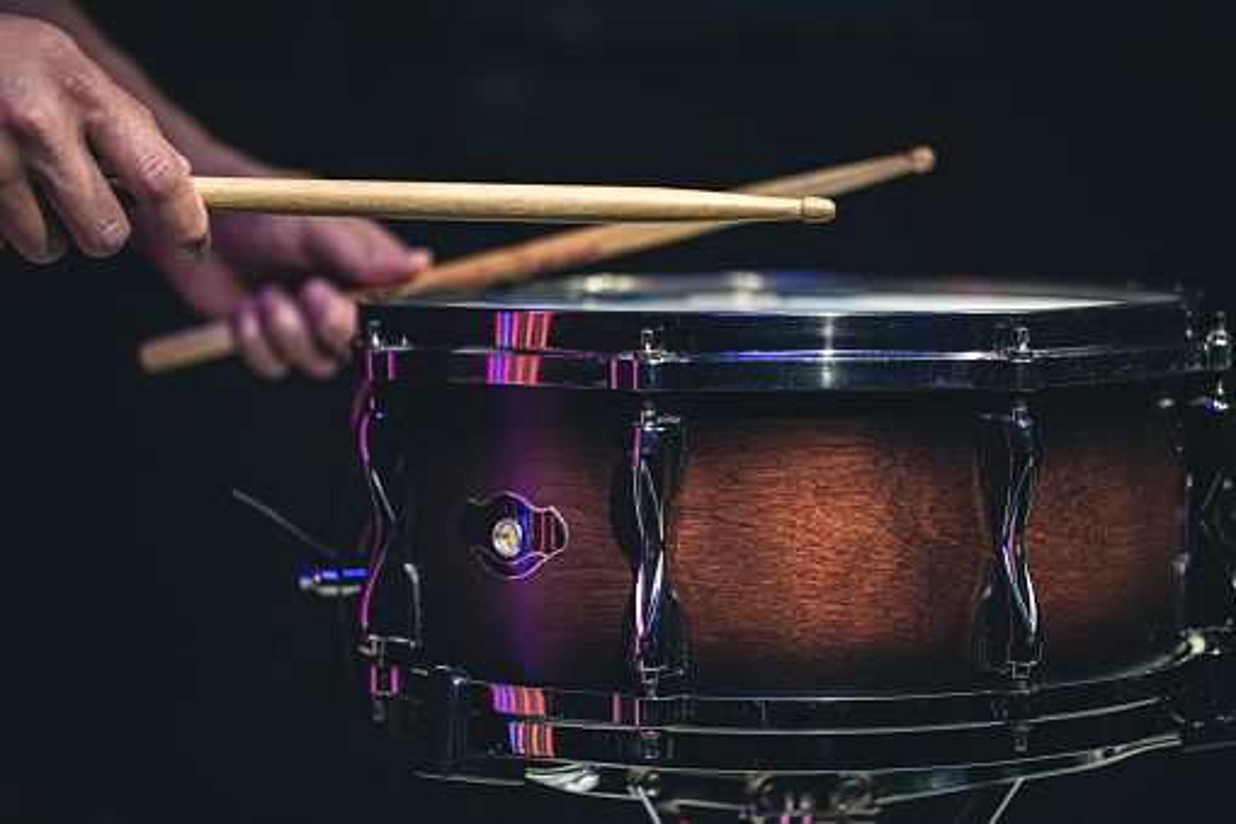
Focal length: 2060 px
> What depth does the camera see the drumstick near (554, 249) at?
112.2 centimeters.
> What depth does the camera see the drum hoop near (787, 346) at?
85.4 centimeters.
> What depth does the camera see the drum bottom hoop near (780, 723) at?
86.3 centimeters.
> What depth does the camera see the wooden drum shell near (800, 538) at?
87.0 centimeters.
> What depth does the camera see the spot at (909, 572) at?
87.1 centimeters.
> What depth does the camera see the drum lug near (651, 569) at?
86.7 centimeters.
